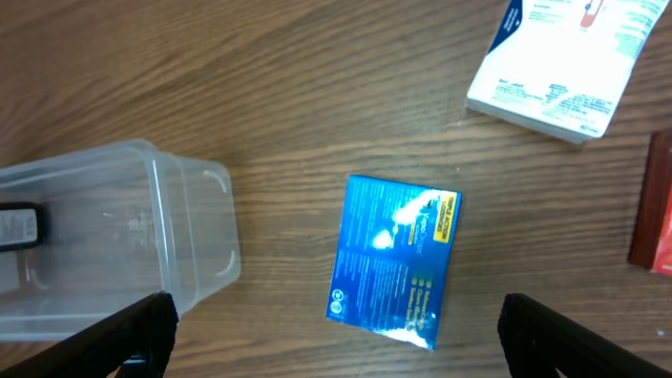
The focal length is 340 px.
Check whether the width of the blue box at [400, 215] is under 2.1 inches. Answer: no
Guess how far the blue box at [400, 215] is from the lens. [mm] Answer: 241
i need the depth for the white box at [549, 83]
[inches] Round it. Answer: 8
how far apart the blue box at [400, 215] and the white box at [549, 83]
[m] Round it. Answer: 0.12
